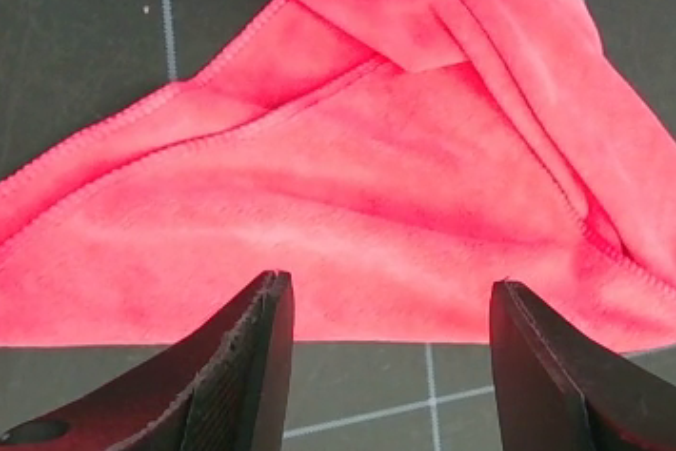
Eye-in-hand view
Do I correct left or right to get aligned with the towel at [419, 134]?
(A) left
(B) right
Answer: B
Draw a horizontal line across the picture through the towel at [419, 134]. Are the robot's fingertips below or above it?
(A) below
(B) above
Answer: A
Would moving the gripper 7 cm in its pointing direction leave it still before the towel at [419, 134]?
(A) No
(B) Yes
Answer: B
